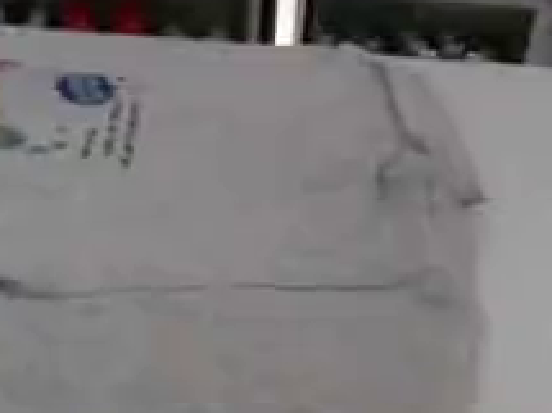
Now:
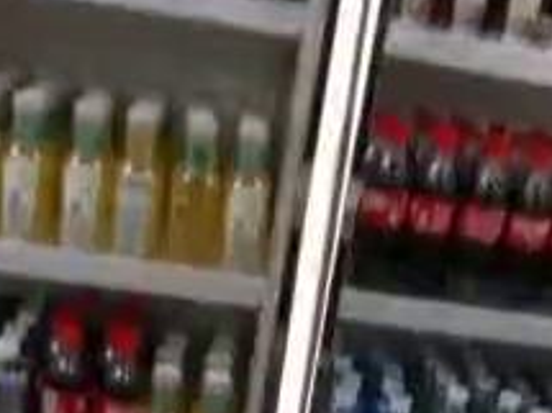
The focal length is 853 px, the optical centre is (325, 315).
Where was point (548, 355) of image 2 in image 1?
[505, 15]
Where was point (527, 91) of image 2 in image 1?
out of view
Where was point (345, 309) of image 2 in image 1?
out of view
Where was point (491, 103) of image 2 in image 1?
out of view
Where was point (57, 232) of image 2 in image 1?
out of view
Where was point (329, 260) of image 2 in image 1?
out of view
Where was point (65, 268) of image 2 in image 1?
out of view
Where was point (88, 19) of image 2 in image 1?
out of view
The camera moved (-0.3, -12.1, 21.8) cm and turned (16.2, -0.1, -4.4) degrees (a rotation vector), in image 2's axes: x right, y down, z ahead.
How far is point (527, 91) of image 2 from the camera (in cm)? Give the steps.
In image 1: out of view, so can't triangulate
Depth ≈ 144.8 cm
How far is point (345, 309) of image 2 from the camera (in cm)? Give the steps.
In image 1: out of view, so can't triangulate
Depth ≈ 115.9 cm
